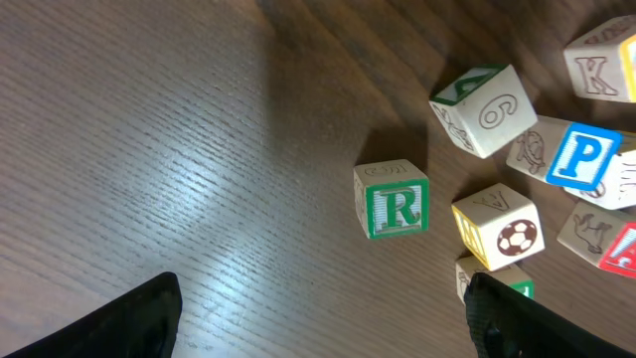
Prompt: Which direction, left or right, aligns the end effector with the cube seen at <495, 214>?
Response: Should be right.

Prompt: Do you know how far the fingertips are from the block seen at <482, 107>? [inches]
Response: My estimate: 4.1 in.

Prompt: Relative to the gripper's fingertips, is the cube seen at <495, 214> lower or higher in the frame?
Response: In the frame, the cube seen at <495, 214> appears higher than the gripper's fingertips.

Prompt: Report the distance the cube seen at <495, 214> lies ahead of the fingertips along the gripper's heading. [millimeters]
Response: Still 66 mm.

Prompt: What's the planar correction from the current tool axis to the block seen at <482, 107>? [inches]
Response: It's 2.8 in right and 1.5 in up.

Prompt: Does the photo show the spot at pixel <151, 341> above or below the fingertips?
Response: In the photo, the spot at pixel <151, 341> is below the fingertips.

